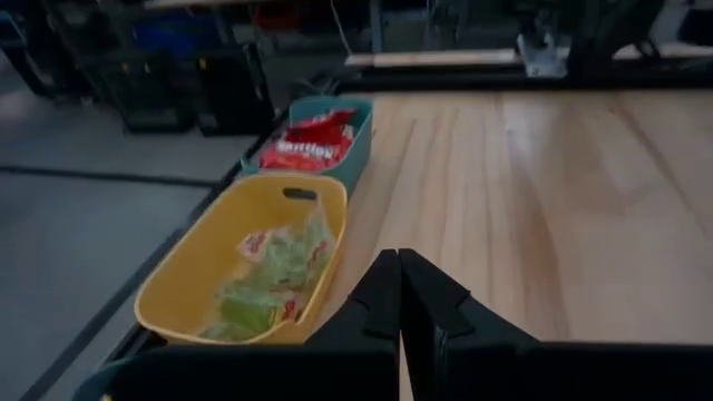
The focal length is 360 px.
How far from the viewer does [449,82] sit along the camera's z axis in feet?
1.770

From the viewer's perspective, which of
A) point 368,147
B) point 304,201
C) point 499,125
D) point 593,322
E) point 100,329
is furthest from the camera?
point 100,329

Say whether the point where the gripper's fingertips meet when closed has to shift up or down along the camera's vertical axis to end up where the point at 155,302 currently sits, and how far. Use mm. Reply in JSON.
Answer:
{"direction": "down", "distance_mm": 43}

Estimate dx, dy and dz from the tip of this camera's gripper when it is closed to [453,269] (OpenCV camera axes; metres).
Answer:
(0.065, 0.033, 0.175)

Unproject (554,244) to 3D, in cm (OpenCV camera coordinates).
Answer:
(15.9, 3.3, 29.2)

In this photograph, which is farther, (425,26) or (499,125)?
(425,26)

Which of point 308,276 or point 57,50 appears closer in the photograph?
point 308,276

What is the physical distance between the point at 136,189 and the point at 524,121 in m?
2.116

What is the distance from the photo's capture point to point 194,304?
259mm

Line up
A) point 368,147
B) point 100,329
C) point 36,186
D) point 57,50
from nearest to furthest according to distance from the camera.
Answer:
1. point 368,147
2. point 100,329
3. point 36,186
4. point 57,50

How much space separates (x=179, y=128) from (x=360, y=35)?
1.480 m

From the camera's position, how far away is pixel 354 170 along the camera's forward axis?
367mm

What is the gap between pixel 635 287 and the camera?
0.252 metres

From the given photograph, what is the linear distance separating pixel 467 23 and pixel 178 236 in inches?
89.21

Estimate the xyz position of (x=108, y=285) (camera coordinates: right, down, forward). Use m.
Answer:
(-1.015, 0.333, 1.448)

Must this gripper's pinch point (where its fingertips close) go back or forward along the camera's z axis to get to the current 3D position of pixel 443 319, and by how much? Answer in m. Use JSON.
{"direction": "back", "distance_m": 0.045}

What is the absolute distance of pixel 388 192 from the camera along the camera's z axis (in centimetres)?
37.0

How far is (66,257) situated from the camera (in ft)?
5.293

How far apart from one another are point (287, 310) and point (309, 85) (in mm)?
380

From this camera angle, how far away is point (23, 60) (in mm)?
3070

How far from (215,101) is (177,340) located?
7.724 feet

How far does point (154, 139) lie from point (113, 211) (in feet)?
2.585

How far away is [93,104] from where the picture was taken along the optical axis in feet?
10.400

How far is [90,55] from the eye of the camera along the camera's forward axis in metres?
2.960

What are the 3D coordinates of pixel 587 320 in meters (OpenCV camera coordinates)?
(0.153, 0.078, 0.238)

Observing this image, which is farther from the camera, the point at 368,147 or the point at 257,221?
the point at 368,147

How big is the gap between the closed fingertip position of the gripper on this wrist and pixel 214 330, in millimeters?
161
